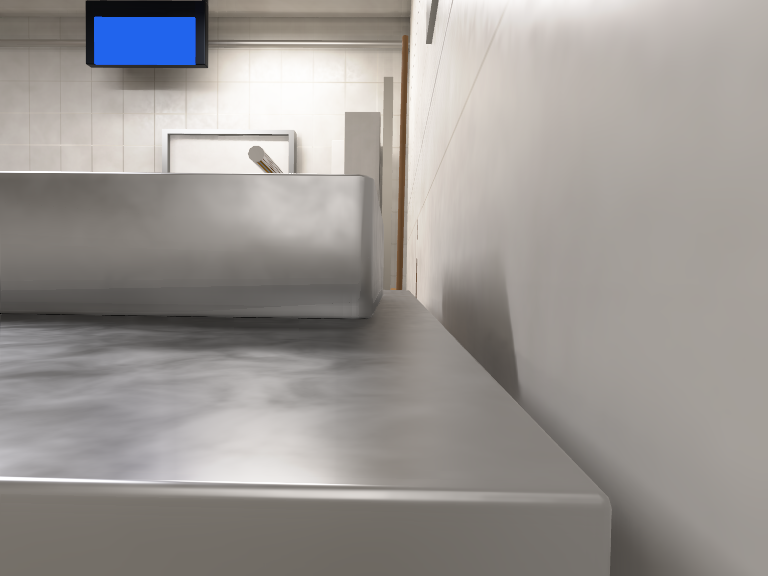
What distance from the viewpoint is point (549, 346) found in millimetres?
356

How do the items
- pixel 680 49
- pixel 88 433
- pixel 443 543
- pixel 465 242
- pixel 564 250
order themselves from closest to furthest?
pixel 443 543 → pixel 88 433 → pixel 680 49 → pixel 564 250 → pixel 465 242

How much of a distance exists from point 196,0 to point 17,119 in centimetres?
210.7

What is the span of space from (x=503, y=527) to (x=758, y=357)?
0.103 m

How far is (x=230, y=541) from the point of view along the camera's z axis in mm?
123

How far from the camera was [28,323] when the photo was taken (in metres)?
0.495

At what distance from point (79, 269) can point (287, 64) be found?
14.346 feet

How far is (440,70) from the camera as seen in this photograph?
4.186 ft

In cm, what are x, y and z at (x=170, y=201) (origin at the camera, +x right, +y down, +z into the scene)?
(-26.5, -10.7, 58.4)

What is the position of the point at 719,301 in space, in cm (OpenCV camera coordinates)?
(12.2, 0.5, 17.1)

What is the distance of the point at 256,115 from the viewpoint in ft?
14.514

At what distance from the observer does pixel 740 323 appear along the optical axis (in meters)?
0.160

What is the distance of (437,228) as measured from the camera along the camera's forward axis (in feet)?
4.265

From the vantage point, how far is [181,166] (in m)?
4.372

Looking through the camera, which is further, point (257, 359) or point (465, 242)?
point (465, 242)

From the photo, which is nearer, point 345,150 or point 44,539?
point 44,539

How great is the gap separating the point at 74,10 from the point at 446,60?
4.827 meters

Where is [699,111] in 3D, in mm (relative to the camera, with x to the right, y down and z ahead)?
(123, -69, 183)

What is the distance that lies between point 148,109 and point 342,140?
1.890 m

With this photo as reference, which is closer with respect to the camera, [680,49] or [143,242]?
[680,49]

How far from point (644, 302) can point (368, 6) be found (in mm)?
4718

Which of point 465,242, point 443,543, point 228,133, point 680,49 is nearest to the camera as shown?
point 443,543

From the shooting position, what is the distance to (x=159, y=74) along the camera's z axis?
174.51 inches
